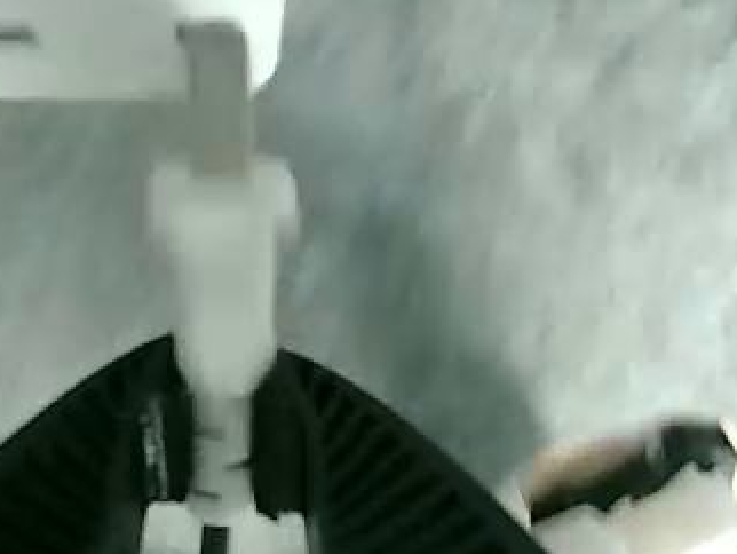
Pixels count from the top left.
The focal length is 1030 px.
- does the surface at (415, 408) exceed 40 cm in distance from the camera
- Nope.
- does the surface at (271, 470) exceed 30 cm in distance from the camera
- Nope.
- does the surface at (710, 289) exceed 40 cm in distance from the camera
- Nope.
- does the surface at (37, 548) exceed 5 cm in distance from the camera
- Yep.
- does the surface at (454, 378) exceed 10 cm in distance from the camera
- Yep.
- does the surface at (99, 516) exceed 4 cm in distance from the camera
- Yep.
